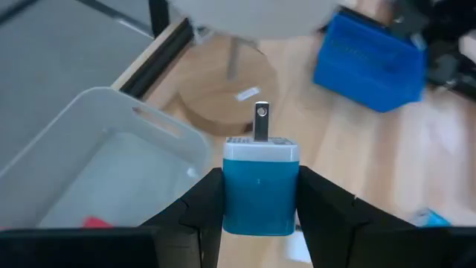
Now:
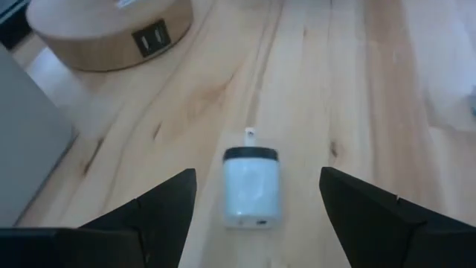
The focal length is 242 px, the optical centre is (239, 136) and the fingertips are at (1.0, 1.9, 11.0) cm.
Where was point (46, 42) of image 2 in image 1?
[184, 107]
